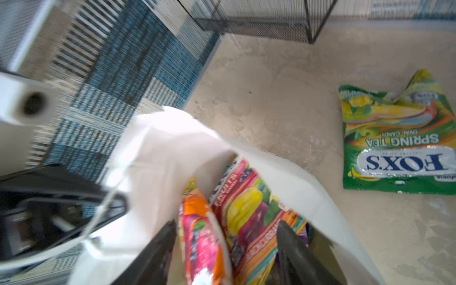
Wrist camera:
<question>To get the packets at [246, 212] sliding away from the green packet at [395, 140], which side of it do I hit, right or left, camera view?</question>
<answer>right</answer>
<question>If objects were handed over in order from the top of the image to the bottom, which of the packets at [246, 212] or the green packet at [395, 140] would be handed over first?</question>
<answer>the green packet</answer>
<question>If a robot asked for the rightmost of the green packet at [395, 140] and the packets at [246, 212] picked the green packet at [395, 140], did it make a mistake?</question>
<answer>no</answer>
